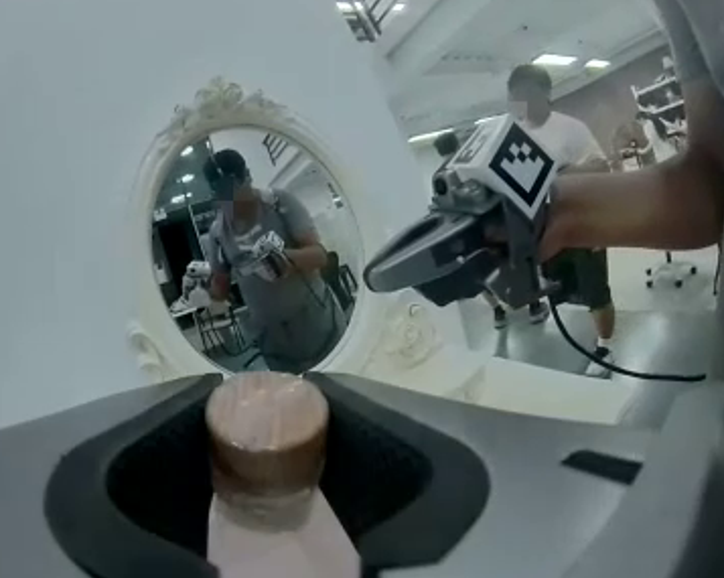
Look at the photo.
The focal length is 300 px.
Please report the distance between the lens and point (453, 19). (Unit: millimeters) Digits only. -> 1962
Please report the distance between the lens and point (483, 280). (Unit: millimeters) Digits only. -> 297
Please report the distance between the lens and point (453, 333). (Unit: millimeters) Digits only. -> 856
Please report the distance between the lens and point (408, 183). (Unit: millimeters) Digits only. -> 779
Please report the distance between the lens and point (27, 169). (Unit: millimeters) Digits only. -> 310
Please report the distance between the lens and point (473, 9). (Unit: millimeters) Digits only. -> 1809
